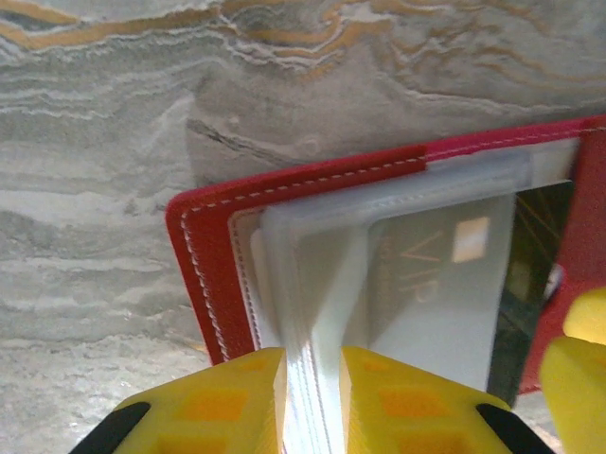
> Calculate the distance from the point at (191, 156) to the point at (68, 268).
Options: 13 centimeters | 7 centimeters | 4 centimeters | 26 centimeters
4 centimeters
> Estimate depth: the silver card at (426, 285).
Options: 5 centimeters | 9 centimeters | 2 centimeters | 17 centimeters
9 centimeters
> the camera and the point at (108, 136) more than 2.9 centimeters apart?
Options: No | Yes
Yes
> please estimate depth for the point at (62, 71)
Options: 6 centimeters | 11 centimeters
6 centimeters
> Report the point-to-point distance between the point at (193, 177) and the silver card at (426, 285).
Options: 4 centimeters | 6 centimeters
6 centimeters
